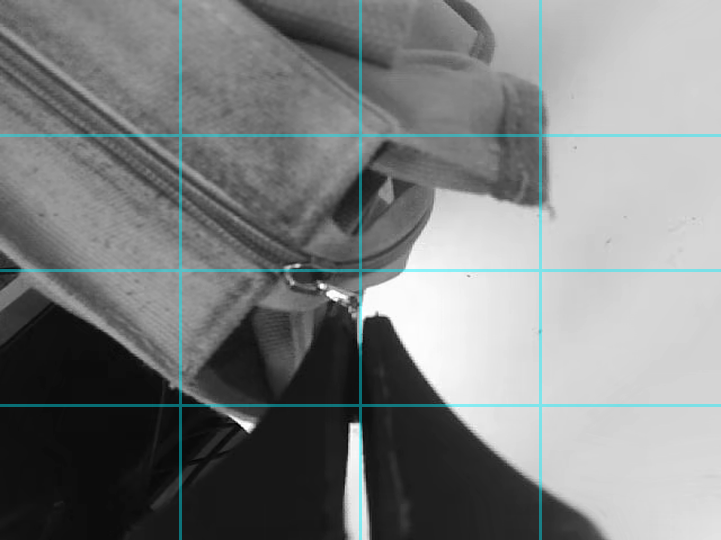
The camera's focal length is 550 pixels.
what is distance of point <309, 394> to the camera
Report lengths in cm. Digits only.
8.7

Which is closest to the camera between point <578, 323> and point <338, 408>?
point <338, 408>

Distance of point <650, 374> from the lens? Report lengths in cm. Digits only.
28.9

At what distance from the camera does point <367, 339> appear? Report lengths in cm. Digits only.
10.6

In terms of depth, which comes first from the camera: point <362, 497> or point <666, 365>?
point <666, 365>

